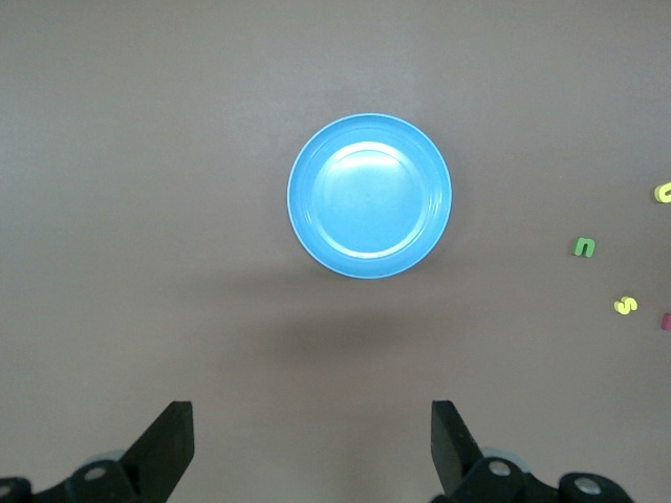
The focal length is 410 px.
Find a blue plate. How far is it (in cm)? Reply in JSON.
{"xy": [369, 195], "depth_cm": 50.7}
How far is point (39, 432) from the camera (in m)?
0.567
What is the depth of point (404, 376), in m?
0.555
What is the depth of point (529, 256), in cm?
52.7
